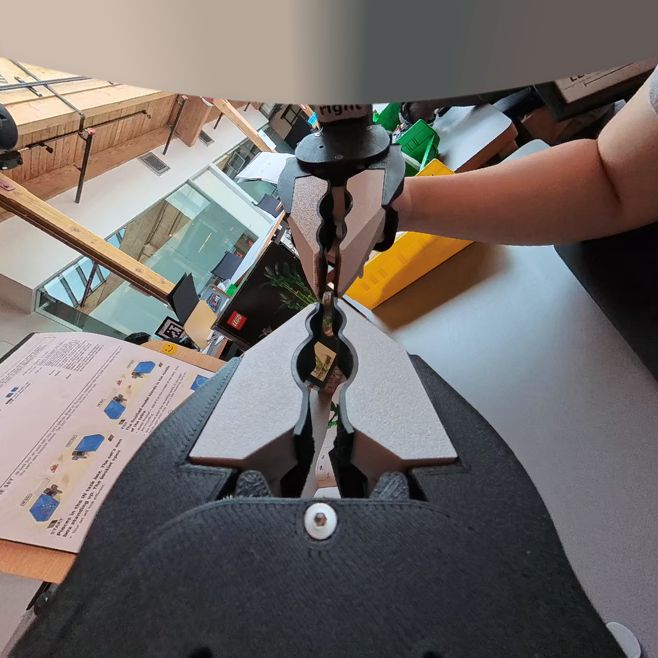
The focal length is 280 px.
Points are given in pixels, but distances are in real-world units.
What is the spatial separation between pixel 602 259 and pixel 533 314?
0.08m

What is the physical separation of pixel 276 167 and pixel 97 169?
5.09 m

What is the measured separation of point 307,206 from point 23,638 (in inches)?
7.55

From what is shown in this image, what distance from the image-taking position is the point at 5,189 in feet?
7.90

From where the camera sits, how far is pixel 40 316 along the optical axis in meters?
3.71

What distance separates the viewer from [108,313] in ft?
12.82

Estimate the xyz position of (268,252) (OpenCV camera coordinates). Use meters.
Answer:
(-0.112, -0.142, 0.512)

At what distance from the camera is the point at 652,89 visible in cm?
20.4

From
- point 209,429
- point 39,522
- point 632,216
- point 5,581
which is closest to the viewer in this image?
point 209,429

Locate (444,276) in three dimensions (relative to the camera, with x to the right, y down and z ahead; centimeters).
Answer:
(21.3, -9.7, 50.8)

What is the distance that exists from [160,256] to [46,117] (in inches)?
80.74

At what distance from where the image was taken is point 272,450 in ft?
0.22

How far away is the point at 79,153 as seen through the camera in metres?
4.28

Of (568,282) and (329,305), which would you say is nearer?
(329,305)

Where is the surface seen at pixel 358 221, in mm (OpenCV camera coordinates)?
(18, -65, 167)

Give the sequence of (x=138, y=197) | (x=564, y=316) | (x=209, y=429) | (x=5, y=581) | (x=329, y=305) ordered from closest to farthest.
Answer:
1. (x=209, y=429)
2. (x=329, y=305)
3. (x=564, y=316)
4. (x=5, y=581)
5. (x=138, y=197)

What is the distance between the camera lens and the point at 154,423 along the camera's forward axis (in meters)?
0.45

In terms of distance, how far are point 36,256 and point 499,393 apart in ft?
16.67

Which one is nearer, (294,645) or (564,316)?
(294,645)

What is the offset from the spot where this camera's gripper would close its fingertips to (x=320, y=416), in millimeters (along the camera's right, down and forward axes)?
(-15, 188, 396)

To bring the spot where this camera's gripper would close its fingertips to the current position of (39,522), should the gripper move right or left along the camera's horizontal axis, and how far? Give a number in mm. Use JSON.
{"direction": "left", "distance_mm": 354}

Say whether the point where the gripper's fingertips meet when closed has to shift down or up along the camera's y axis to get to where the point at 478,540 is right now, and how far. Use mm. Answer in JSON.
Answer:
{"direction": "down", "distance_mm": 51}

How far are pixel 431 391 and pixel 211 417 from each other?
63mm

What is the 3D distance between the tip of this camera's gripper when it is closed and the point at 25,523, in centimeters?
47.7

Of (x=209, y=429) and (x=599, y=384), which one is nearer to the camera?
(x=209, y=429)

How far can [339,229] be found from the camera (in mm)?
235

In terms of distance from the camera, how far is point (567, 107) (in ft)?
1.52
